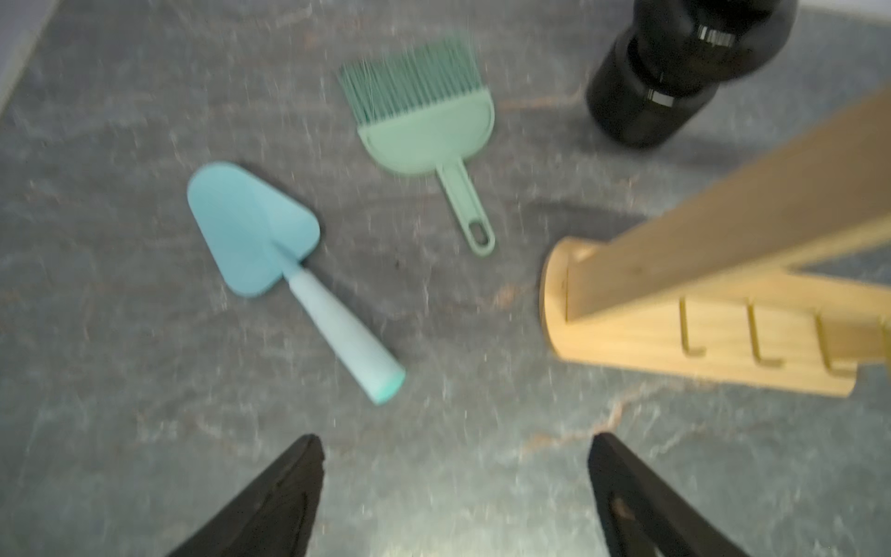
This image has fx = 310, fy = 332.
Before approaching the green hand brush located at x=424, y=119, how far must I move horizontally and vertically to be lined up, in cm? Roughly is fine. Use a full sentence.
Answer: The sideways and vertical offset from the gripper's axis to the green hand brush located at x=424, y=119 is 2 cm left and 8 cm up.
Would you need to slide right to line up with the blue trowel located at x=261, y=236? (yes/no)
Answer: No
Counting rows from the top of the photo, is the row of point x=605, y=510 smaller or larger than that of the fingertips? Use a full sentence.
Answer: The row number is larger for point x=605, y=510.
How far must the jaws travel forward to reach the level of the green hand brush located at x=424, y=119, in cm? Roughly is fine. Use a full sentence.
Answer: The approach depth from the fingertips to the green hand brush located at x=424, y=119 is about 23 cm.
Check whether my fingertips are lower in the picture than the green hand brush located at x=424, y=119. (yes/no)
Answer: Yes.
